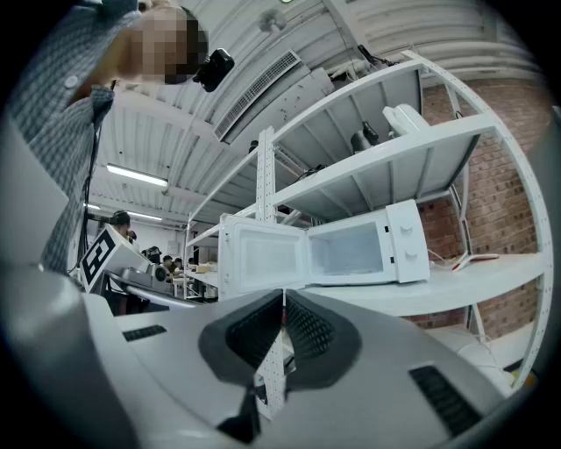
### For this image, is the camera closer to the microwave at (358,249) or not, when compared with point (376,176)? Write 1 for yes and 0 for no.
0

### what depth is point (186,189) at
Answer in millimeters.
2618 mm.

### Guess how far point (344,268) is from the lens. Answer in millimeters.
666 mm.

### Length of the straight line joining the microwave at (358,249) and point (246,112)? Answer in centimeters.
154.9 cm.

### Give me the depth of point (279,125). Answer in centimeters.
119.1 cm.

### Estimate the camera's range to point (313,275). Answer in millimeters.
543 mm.

